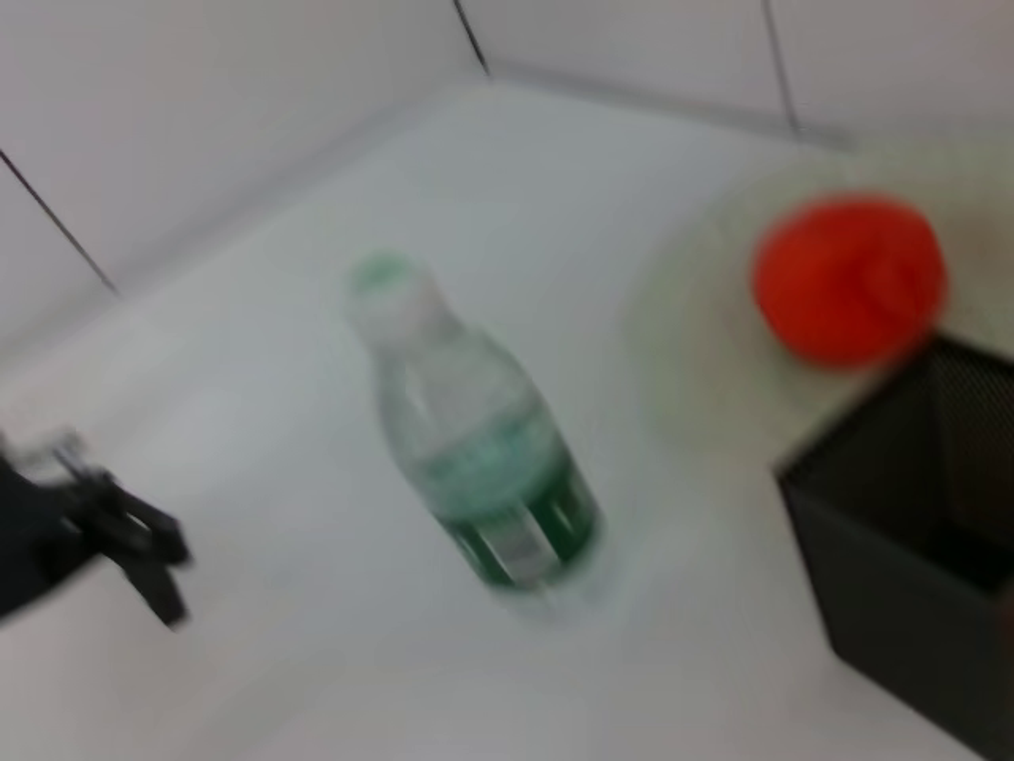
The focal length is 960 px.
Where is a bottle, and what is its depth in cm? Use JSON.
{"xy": [469, 428], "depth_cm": 34.8}
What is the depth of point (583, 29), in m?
0.772
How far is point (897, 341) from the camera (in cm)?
42.3
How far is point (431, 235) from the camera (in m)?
0.740
